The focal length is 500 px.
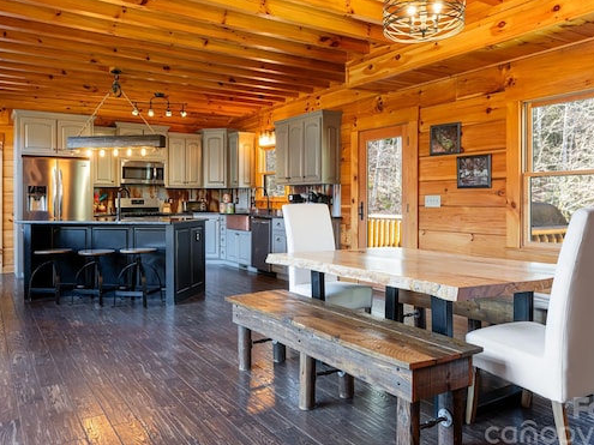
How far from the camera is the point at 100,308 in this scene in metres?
5.21

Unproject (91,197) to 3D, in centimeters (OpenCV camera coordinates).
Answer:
(-320, -40, 786)

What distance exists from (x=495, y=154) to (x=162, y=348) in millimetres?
3368

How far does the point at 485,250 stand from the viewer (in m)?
4.68

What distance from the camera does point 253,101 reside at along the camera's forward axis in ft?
26.1

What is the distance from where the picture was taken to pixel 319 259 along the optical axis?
3075 mm

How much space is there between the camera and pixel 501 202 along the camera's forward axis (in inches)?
179

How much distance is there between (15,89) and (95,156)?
1.52 m

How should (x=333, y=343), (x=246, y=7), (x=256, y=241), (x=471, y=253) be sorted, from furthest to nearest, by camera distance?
(x=256, y=241) → (x=471, y=253) → (x=246, y=7) → (x=333, y=343)

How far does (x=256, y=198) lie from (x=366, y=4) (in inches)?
203

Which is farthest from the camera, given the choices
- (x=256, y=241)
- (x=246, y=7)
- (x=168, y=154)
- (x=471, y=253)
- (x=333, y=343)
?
(x=168, y=154)

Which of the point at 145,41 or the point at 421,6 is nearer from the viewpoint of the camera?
the point at 421,6

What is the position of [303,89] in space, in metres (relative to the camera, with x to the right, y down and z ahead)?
(0.09, -1.88, 6.98)

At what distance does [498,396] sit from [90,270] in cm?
476

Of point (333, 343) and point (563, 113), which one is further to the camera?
point (563, 113)

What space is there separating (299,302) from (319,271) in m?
0.25

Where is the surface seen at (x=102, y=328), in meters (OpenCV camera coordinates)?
(-1.70, 0.92, 4.42)

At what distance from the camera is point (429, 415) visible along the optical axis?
102 inches

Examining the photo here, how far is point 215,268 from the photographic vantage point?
26.8 ft

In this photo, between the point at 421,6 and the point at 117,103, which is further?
the point at 117,103

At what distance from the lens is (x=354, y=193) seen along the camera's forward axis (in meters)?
6.31

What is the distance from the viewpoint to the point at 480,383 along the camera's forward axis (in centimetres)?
272

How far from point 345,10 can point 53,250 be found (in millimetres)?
4080
